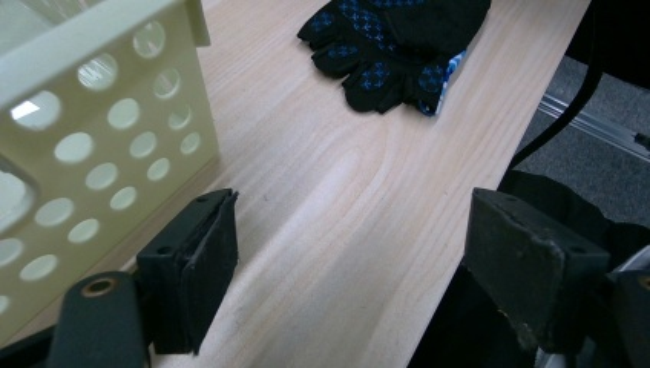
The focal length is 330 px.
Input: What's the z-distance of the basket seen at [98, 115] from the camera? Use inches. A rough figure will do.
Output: 3 inches.
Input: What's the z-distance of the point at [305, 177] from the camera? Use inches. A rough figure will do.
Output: 6 inches.
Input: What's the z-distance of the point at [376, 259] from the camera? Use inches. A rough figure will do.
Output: 5 inches.
